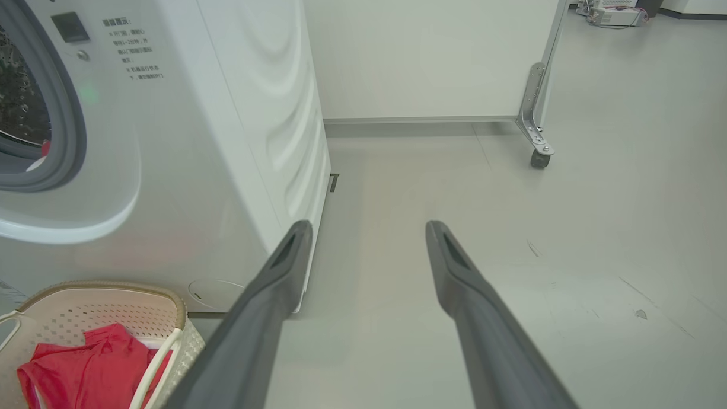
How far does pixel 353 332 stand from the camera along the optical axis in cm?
50.6

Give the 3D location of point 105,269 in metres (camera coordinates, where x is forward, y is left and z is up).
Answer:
(0.419, 0.400, -0.100)

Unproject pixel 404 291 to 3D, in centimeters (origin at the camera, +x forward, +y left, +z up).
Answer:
(56.9, -8.0, -17.3)

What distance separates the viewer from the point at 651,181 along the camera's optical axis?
0.785 m

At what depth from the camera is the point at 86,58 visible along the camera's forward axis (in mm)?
245

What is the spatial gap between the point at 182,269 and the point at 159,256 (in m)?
0.036

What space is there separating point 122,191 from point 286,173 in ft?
0.714

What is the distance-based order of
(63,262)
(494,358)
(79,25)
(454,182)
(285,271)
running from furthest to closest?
(454,182)
(63,262)
(79,25)
(285,271)
(494,358)

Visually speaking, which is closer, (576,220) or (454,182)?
(576,220)

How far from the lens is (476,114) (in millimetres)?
945

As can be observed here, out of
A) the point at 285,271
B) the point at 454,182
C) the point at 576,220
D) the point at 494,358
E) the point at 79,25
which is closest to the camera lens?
the point at 494,358

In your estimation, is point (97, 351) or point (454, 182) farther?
point (454, 182)

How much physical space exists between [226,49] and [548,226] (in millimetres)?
721

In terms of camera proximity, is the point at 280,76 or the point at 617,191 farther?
the point at 617,191

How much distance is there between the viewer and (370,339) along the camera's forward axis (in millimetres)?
496

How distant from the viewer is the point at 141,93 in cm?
24.7

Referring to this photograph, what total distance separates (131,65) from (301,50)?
409 millimetres

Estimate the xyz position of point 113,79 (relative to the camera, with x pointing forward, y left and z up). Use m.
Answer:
(0.240, 0.213, 0.106)

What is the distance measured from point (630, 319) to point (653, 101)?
3.746 ft

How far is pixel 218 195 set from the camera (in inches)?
12.72

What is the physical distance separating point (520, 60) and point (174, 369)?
3.416ft

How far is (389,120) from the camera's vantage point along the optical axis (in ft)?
3.173

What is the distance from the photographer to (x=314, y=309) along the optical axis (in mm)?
548
